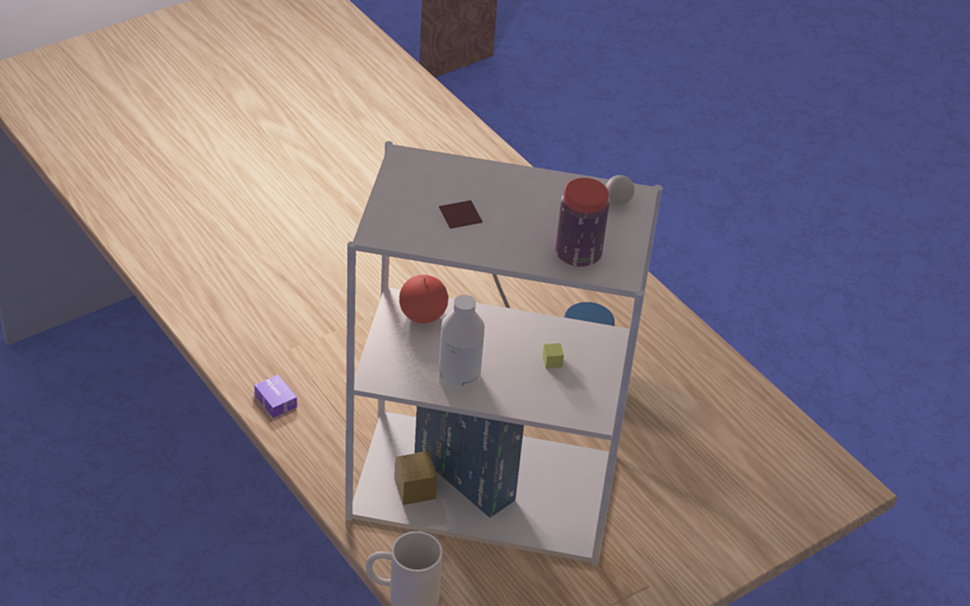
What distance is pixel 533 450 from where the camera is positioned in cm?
272.7

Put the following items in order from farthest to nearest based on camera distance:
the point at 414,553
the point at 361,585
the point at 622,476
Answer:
the point at 361,585 → the point at 622,476 → the point at 414,553

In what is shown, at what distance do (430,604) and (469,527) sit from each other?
162mm

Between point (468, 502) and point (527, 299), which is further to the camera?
point (527, 299)

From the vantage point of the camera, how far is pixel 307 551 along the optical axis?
11.516 ft

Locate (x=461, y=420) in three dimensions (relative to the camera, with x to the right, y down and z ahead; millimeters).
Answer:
(-34, 175, 2551)

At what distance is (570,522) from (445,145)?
0.951 m

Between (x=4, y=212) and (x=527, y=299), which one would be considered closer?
(x=527, y=299)

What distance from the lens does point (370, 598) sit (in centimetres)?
343.4

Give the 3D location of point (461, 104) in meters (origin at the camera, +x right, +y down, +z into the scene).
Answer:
(-0.047, -0.391, 3.395)

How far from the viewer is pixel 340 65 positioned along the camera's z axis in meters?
3.467

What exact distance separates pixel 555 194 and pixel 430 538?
1.755 feet

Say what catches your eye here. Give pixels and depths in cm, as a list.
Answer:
- box [275, 396]: 276.1 cm
- bottle [461, 347]: 236.9 cm

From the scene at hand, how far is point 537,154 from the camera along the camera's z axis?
450.4cm

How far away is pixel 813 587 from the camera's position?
352.3 cm

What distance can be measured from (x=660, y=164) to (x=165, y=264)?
1.835 meters

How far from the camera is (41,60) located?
341.8 centimetres

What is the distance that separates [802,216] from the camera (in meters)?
4.387
